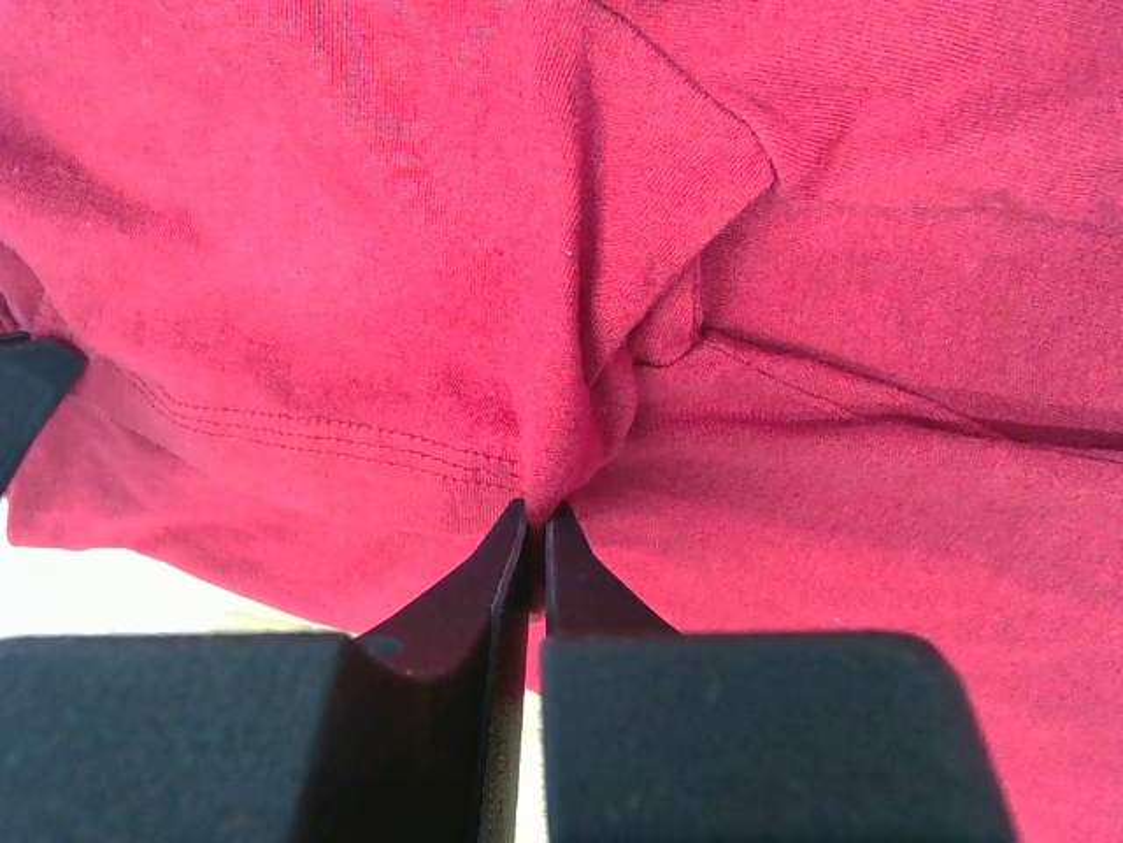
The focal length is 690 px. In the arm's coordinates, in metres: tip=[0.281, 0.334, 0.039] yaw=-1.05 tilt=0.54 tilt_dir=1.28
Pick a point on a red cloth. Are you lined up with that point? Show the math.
Red cloth: pixel (755, 280)
Spot straight below the gripper: (572, 471)
Offset right in the picture ≈ 0.037 m
Offset up in the picture ≈ 0.050 m
Picture right, in the arm's axes = (cos(yaw), sin(yaw)) = (cos(-1.05), sin(-1.05)) = (0.498, -0.867)
Picture up, in the arm's axes = (-sin(yaw), cos(yaw)) = (0.867, 0.498)
Move = offset right × picture right + offset up × picture up = 0.037 × (0.498, -0.867) + 0.050 × (0.867, 0.498) = (0.062, -0.007) m
Target = tip + move = (0.281, 0.334) + (0.062, -0.007) = (0.343, 0.327) m
Length of the move = √(0.062² + (-0.007)²) = 0.062 m
Lined up (within 0.02 m)? 0.062 ≥ 0.02, so no
